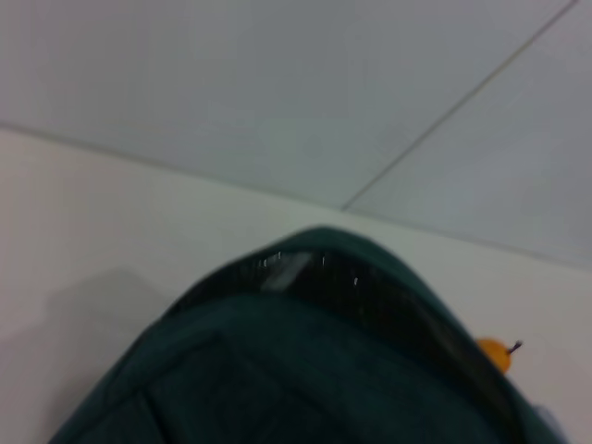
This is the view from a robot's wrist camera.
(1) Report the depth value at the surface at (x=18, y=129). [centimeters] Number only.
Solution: 41.6
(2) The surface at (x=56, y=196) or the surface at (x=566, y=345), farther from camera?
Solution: surface at (x=566, y=345)
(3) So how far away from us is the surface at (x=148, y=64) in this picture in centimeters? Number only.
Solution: 38.9
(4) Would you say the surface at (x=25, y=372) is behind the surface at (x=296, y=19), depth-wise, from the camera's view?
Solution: No.
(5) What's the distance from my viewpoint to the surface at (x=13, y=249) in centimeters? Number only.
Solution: 36.1
